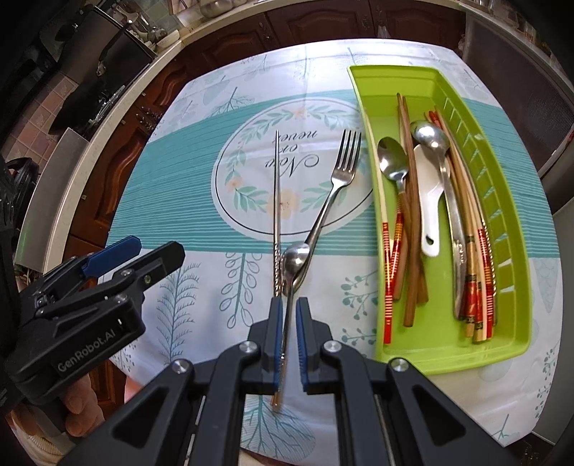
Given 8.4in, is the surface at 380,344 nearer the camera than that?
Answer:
Yes.
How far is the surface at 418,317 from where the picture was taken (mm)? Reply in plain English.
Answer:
The estimated depth of the surface at 418,317 from the camera is 137mm.
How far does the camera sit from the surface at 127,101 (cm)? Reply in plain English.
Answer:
The distance between the lens and the surface at 127,101 is 38.3cm.
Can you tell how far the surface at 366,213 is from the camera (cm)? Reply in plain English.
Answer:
The camera is separated from the surface at 366,213 by 17.7cm.
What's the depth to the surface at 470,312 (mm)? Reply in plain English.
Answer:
Measured from the camera, the surface at 470,312 is 112mm away.
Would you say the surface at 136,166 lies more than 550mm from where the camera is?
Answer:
No.
